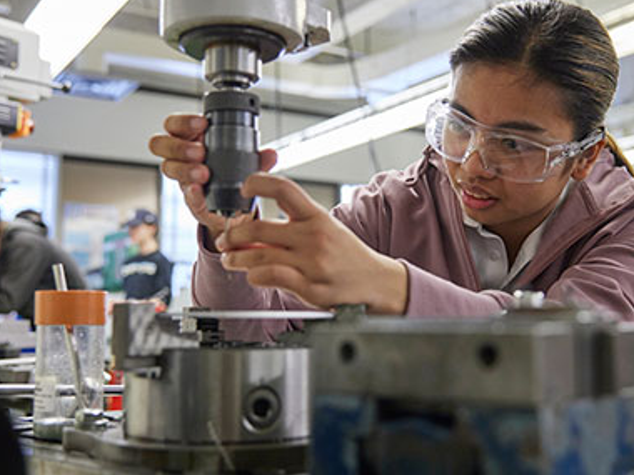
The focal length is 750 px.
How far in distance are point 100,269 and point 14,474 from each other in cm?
698

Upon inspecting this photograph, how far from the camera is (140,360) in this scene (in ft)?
2.09

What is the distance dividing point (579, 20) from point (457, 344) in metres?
0.94

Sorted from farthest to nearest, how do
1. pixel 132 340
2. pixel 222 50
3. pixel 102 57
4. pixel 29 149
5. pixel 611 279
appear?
pixel 29 149 → pixel 102 57 → pixel 611 279 → pixel 222 50 → pixel 132 340

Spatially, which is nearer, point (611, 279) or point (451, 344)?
point (451, 344)

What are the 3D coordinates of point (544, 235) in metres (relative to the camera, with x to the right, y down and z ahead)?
(0.37, 0.00, 1.21)

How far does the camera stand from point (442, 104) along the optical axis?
1.25m

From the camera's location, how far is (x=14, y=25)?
1.84m

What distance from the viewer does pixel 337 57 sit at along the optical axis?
612 cm

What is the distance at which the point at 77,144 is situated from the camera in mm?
6999

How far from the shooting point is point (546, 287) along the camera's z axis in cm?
119

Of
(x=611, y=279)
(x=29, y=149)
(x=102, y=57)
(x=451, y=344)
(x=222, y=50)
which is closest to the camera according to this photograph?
(x=451, y=344)

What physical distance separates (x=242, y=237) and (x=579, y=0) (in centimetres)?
466

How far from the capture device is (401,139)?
8728mm

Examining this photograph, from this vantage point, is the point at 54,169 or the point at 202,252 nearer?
the point at 202,252

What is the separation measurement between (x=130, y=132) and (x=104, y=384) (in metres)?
6.50

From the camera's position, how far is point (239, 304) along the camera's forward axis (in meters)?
1.07

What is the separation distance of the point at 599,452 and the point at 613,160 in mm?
1043

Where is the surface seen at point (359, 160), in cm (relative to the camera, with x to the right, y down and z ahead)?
(49, -88, 857)

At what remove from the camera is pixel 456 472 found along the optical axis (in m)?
0.44

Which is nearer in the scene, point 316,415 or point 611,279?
point 316,415

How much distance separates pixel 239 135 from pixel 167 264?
5.13 m

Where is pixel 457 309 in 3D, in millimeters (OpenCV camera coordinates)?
(157, 80, 833)
